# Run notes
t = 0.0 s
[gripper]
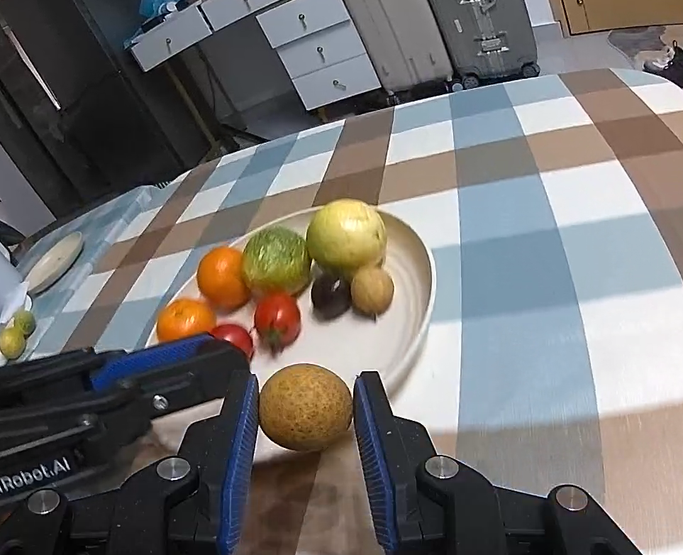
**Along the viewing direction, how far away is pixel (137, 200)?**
Somewhere near 38 inches.

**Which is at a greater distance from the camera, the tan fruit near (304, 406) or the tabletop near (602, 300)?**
The tabletop, I'd say.

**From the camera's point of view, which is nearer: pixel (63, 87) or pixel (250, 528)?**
Pixel (250, 528) sits closer.

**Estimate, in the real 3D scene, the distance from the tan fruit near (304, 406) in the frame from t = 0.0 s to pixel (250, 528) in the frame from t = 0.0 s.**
Just about 4 inches.

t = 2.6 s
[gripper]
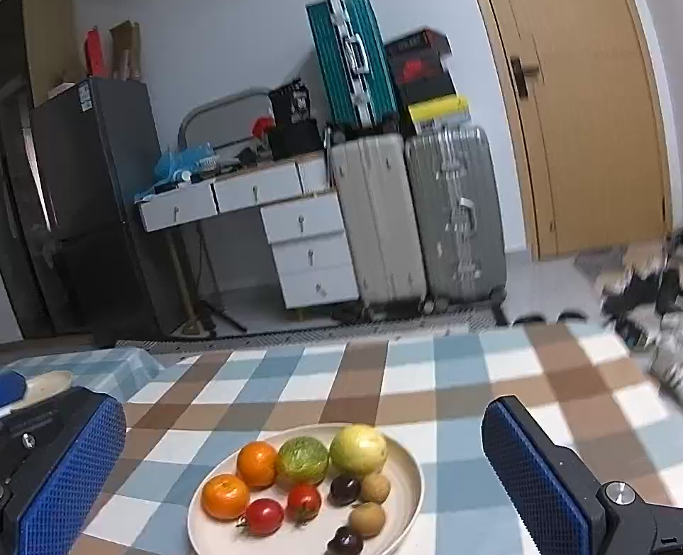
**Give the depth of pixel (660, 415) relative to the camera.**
I'd say 13 inches.

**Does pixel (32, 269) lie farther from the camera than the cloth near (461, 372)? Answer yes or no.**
yes

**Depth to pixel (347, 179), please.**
Approximately 69 inches.

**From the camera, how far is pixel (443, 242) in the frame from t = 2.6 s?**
I'd estimate 69 inches.

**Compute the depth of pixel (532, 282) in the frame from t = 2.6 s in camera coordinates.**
It's 77 inches away.

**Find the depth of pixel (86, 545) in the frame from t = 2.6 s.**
Approximately 12 inches.

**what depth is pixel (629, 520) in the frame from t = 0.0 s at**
5 inches from the camera.

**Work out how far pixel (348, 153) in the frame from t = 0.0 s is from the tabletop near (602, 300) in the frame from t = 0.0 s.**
Roughly 12 inches in a straight line.

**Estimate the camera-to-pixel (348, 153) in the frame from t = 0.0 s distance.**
Estimated at 17 inches.

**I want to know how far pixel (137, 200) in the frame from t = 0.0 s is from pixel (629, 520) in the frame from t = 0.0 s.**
I get 42 inches.

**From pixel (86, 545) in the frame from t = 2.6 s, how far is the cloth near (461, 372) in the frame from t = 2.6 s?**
Straight line: 18 inches.

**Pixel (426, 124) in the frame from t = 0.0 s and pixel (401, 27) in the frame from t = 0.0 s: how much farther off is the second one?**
I'd say 40 inches.

